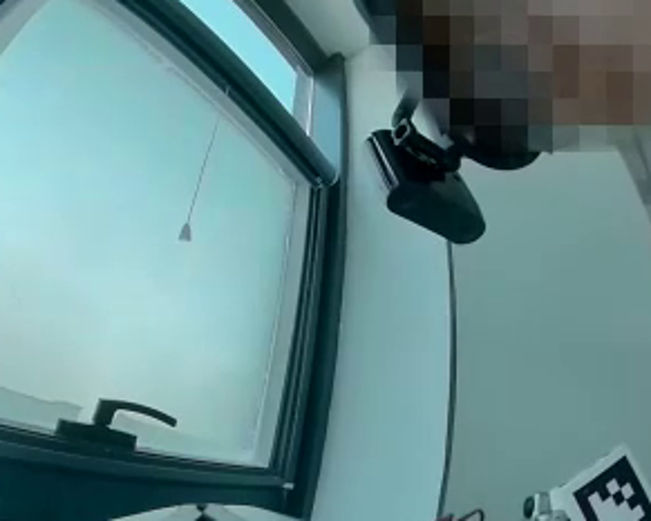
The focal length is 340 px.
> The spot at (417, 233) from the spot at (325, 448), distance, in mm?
540 mm
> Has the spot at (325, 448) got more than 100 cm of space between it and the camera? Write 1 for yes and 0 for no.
0
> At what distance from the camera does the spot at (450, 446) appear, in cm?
60 cm
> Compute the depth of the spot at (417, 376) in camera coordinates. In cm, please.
70 cm
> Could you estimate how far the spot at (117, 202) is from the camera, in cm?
47 cm
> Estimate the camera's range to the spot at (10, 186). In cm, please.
32 cm
